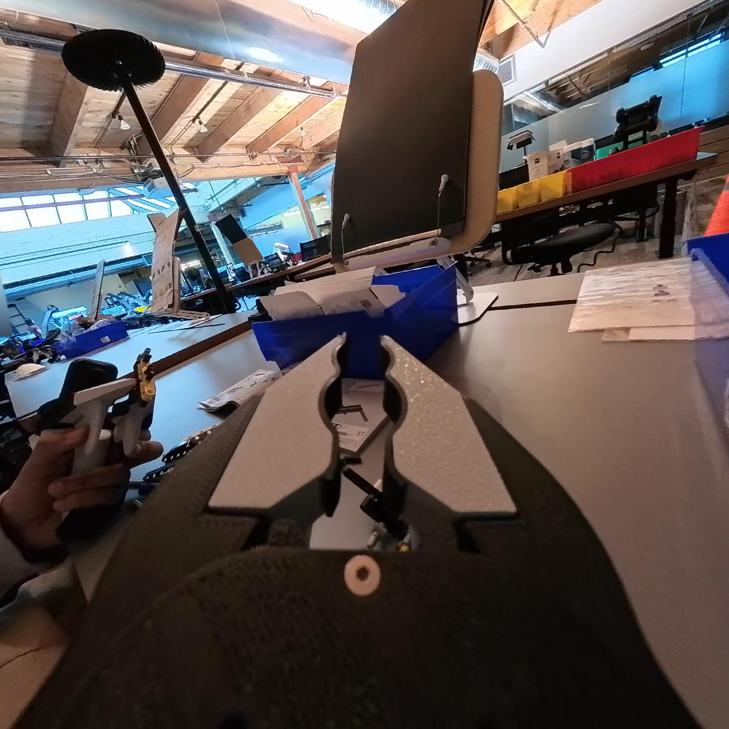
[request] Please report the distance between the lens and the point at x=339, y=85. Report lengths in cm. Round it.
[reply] 488 cm
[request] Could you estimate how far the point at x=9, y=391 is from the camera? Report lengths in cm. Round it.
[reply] 118 cm
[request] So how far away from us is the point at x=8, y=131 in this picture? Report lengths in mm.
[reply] 3975 mm
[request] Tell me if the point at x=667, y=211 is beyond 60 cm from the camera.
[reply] Yes
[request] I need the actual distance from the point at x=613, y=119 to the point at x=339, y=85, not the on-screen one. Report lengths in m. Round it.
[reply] 4.38 m
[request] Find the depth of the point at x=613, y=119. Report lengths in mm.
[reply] 4858 mm
